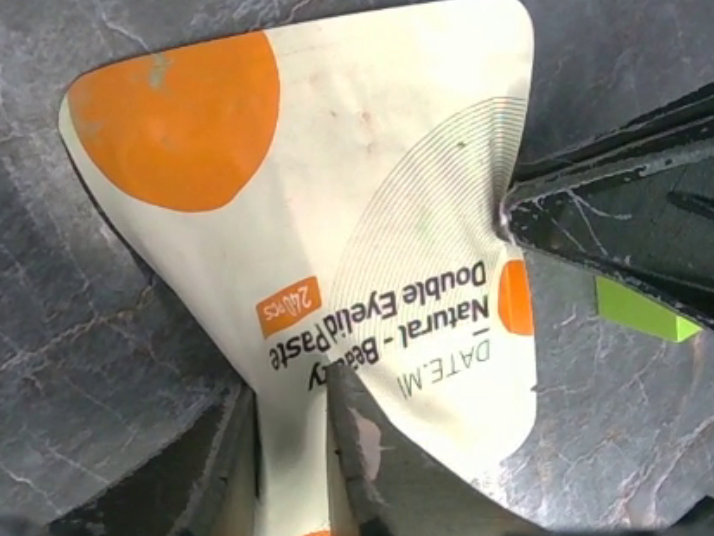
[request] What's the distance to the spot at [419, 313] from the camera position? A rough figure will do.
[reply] 166 mm
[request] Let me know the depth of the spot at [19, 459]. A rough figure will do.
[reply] 128 mm
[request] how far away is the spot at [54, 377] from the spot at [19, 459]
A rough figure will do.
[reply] 16 mm
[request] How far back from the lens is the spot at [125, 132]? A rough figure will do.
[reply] 124 mm
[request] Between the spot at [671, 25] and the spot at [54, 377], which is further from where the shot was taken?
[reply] The spot at [671, 25]
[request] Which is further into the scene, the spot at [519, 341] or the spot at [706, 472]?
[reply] The spot at [706, 472]
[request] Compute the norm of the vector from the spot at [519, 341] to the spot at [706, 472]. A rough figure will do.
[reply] 114 mm
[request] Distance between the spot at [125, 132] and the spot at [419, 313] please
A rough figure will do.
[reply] 75 mm
